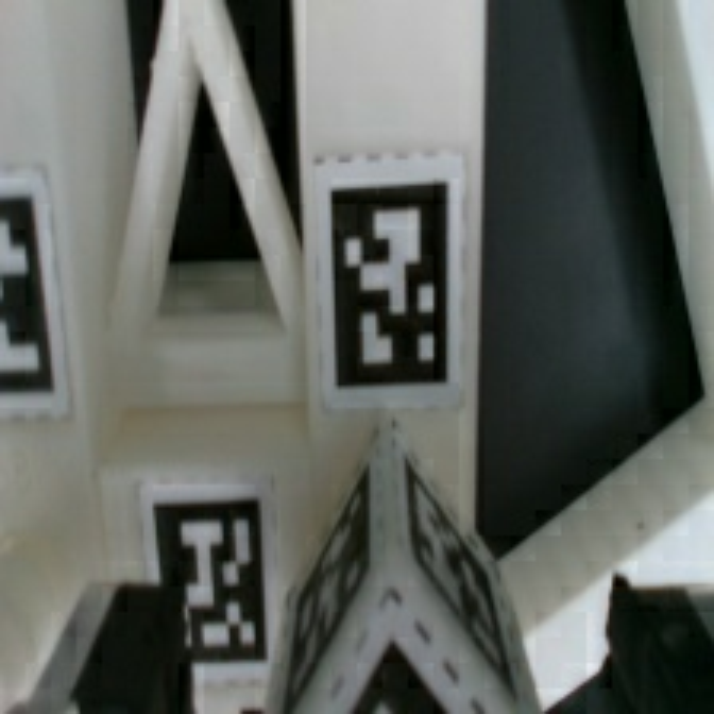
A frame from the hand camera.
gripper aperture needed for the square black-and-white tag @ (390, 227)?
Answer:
0.9 inches
